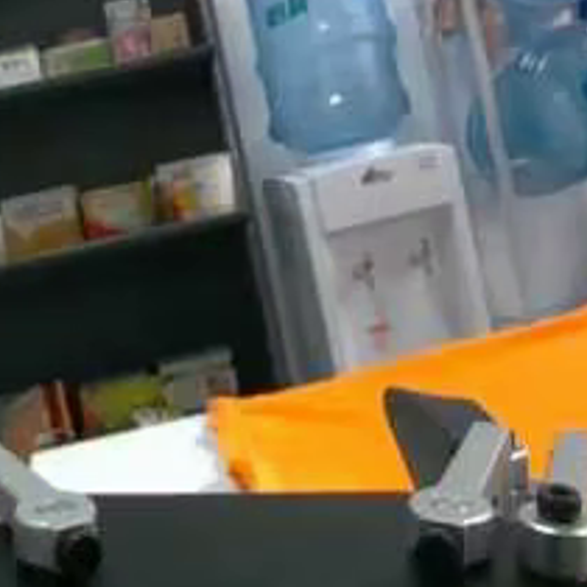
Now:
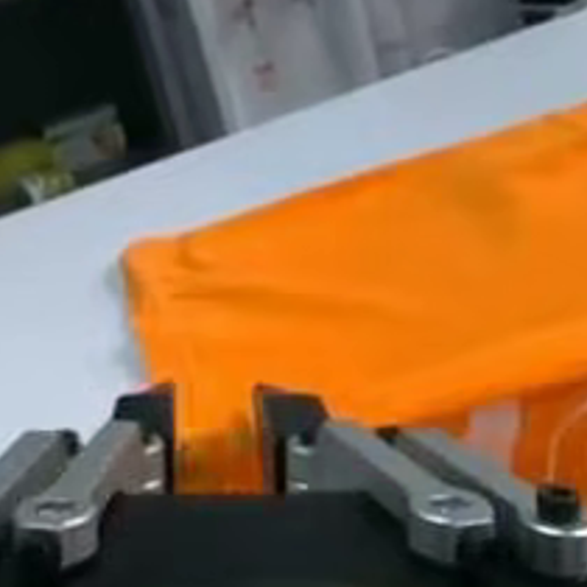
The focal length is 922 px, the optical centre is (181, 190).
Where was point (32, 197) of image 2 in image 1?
[142, 425]
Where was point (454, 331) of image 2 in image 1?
hidden
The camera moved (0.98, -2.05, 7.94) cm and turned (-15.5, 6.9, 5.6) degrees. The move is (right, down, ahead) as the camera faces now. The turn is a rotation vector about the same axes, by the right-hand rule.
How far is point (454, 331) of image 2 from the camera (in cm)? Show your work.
Same point in image 1: hidden, so can't triangulate
Estimated depth ~ 33.8 cm
